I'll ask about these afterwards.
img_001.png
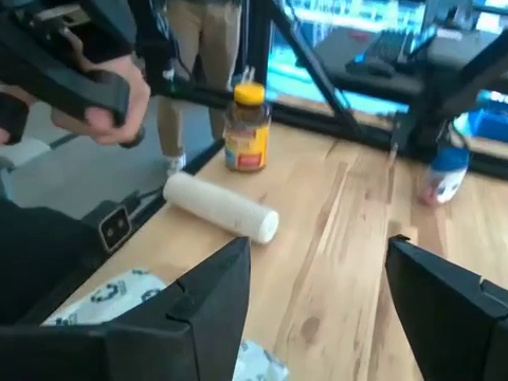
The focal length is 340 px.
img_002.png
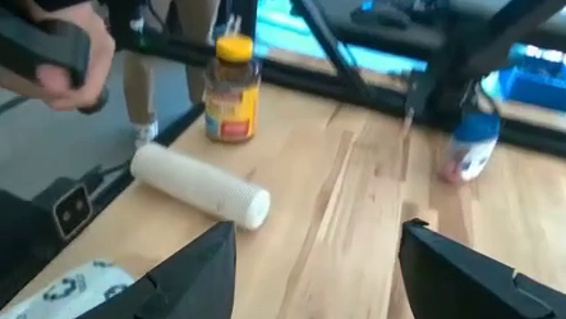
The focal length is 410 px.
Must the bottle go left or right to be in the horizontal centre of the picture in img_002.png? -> Left.
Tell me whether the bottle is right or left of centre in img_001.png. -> Right.
